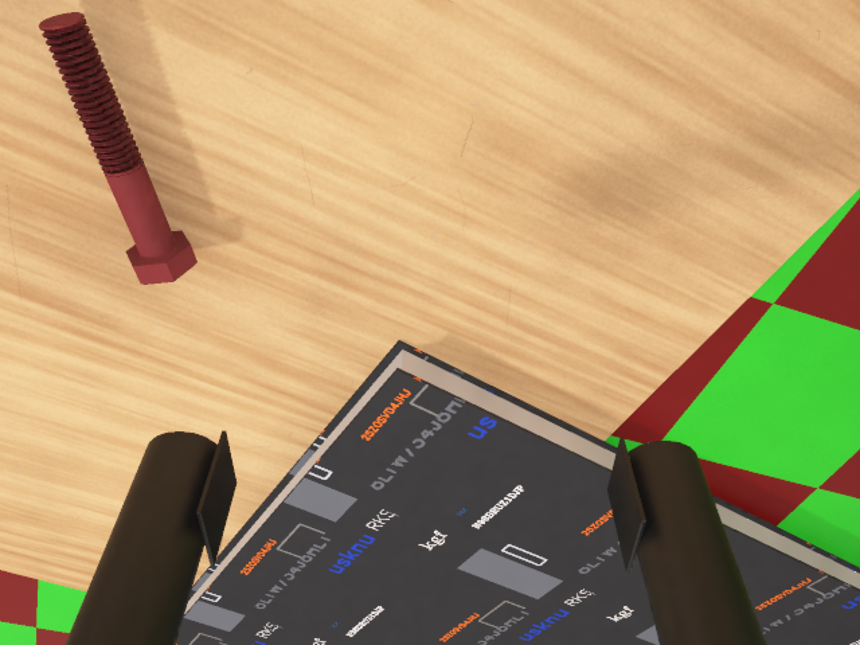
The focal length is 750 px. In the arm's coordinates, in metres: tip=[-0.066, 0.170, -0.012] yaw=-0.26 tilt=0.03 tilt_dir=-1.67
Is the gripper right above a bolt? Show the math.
Bolt: at (117, 152)
Going straight down, the gripper lands at: (425, 259)
Gap right in the picture ≈ -0.058 m
Gap up in the picture ≈ 0.029 m
Picture right, in the arm's axes = (cos(yaw), sin(yaw)) = (cos(-0.26), sin(-0.26)) = (0.966, -0.257)
Picture up, in the arm's axes = (-sin(yaw), cos(yaw)) = (0.257, 0.966)
Move = gap right · picture right + gap up · picture up = -0.058 · (0.966, -0.257) + 0.029 · (0.257, 0.966) = (-0.049, 0.043) m
New position = tip + move = (-0.066, 0.170) + (-0.049, 0.043) = (-0.115, 0.213) m
Length of the move = √((-0.049)² + 0.043²) = 0.065 m
Lined up (within 0.02 m)? 0.065 ≥ 0.02, so no
